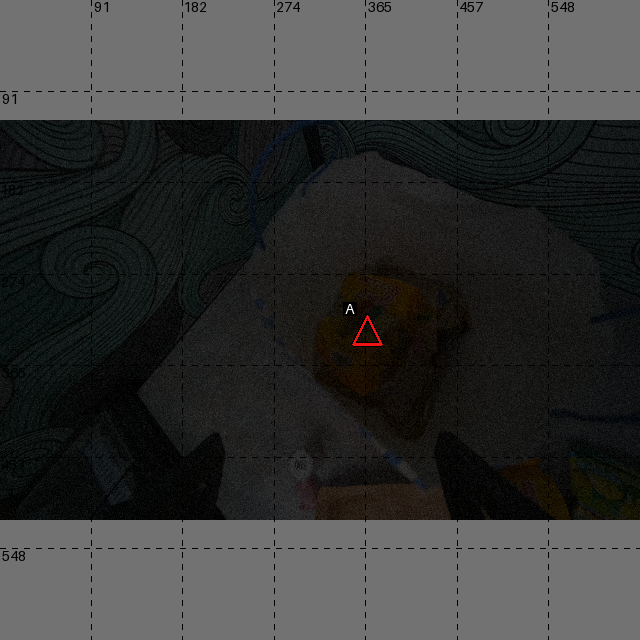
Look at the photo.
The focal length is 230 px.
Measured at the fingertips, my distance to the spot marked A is 27.1 centimetres.
